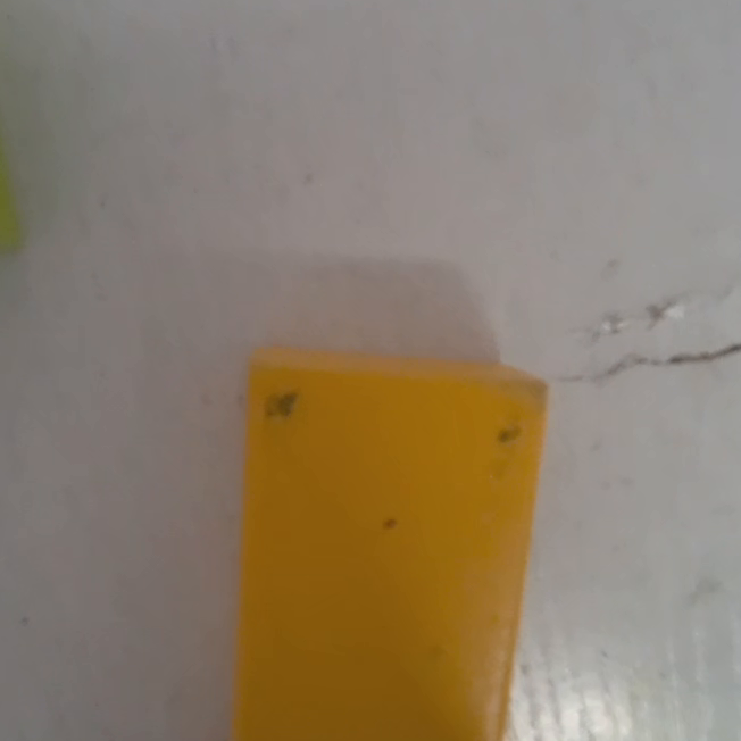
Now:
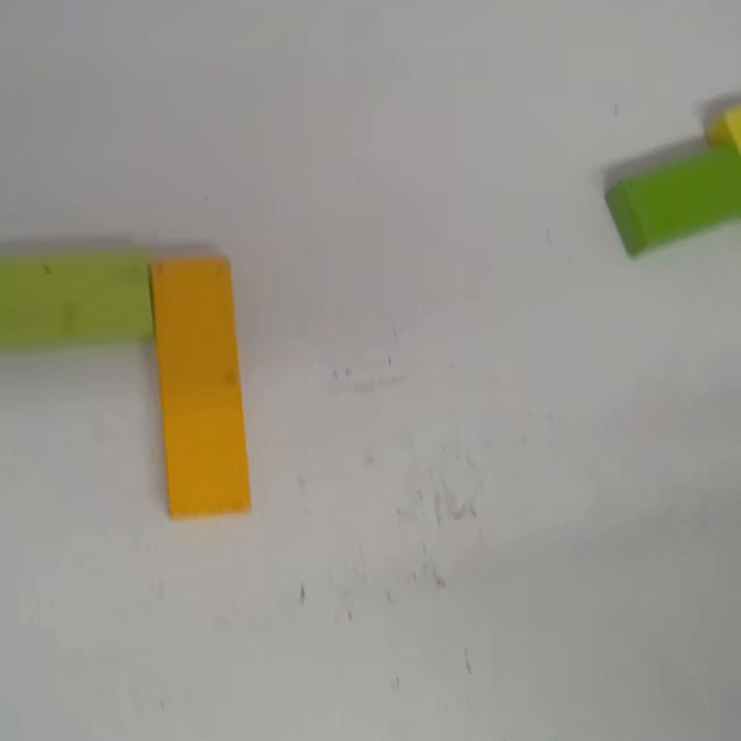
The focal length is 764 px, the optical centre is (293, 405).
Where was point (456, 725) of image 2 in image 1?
out of view
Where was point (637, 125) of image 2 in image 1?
out of view
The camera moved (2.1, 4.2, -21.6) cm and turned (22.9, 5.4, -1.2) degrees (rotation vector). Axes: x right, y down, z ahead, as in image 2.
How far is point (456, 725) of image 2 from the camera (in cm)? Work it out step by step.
Same point in image 1: out of view, so can't triangulate
Estimated depth ~ 28.4 cm
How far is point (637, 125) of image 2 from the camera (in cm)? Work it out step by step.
Same point in image 1: out of view, so can't triangulate
Estimated depth ~ 34.7 cm
